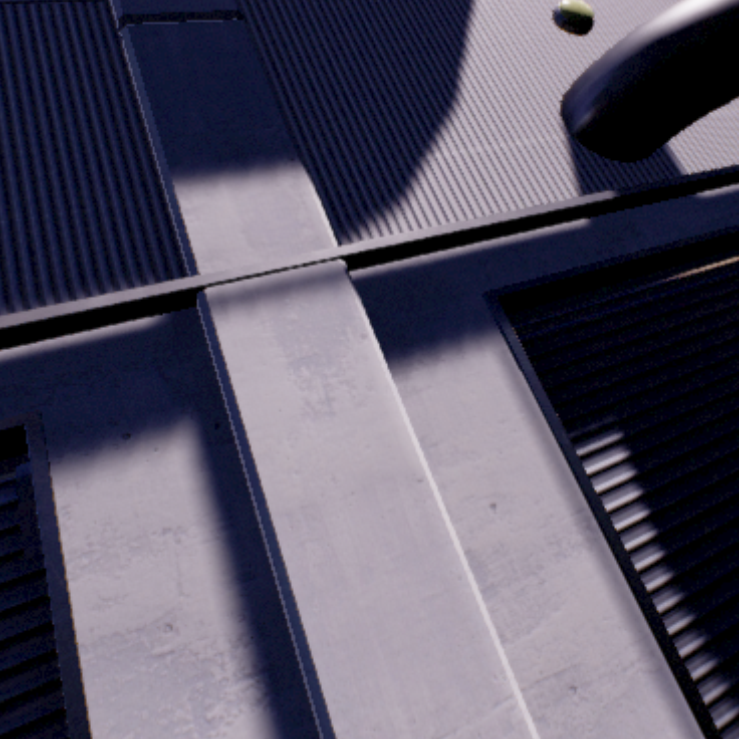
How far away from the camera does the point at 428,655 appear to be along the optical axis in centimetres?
357

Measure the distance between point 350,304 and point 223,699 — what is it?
2.24 m

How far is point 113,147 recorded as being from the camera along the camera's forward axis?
4.68 meters

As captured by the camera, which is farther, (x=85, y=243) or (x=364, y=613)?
(x=85, y=243)

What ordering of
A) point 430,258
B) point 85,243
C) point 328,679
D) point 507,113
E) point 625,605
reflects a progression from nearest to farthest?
point 328,679 → point 625,605 → point 85,243 → point 430,258 → point 507,113

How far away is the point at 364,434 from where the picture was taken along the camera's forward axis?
3959 mm

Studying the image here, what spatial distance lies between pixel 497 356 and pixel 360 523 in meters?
1.56

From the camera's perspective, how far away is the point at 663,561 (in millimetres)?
4514

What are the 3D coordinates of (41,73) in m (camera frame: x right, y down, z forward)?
(-2.46, -2.26, 4.83)

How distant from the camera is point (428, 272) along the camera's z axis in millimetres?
4755

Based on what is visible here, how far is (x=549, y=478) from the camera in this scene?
4.29m

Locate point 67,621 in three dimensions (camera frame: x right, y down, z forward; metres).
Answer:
(-1.44, 1.17, 3.52)

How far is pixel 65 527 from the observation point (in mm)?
3714

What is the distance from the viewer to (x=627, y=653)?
3950mm

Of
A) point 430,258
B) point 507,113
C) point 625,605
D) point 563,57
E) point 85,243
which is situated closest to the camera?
point 625,605

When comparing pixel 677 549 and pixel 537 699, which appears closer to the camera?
pixel 537 699

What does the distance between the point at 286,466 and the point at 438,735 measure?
152cm

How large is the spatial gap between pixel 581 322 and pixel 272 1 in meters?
4.06

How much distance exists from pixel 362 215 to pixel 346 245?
565 mm

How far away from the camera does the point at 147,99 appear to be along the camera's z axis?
466 cm

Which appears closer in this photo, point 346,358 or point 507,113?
point 346,358

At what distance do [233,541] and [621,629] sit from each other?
2.33m

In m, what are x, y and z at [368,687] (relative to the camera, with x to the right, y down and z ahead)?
(0.02, 1.52, 3.47)
